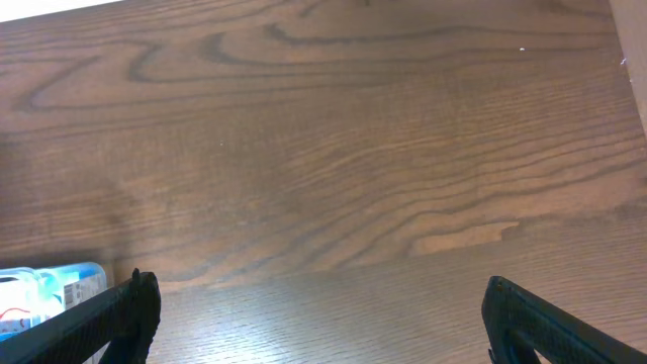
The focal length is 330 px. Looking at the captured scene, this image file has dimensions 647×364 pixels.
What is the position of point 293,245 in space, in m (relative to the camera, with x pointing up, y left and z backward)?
(-0.070, 0.029, -0.357)

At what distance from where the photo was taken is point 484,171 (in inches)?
13.95

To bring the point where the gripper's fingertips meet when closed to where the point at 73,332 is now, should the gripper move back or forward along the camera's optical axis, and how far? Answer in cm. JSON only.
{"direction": "back", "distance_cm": 2.8}

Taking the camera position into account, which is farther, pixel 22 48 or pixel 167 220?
pixel 22 48

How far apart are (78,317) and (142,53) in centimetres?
39.5

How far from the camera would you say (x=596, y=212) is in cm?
34.5

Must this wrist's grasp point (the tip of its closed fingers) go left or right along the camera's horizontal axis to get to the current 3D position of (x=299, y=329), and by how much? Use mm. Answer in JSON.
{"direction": "left", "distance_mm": 22}

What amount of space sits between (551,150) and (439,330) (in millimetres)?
228

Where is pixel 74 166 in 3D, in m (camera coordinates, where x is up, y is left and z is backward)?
(0.017, 0.285, -0.376)

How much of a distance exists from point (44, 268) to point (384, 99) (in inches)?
16.78

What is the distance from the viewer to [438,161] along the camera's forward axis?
358 mm

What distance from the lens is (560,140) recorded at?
0.353 meters

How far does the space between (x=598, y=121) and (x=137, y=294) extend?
1.480 feet

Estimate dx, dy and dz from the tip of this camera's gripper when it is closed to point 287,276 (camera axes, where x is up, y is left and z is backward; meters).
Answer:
(-0.069, 0.035, -0.260)

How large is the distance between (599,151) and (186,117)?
1.502 ft

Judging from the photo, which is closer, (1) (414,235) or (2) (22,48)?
(1) (414,235)

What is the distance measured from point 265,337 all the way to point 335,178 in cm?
18.7

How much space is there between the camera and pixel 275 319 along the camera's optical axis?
351mm

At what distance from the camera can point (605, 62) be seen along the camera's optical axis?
35.8 centimetres

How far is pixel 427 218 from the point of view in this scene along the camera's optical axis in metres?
0.353

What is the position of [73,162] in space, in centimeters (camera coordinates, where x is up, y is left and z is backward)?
(2.1, 28.7, -37.7)

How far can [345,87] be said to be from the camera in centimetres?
36.9

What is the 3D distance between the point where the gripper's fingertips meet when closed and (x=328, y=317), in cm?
27.8

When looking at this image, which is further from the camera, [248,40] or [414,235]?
[248,40]

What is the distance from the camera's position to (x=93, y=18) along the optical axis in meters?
0.390
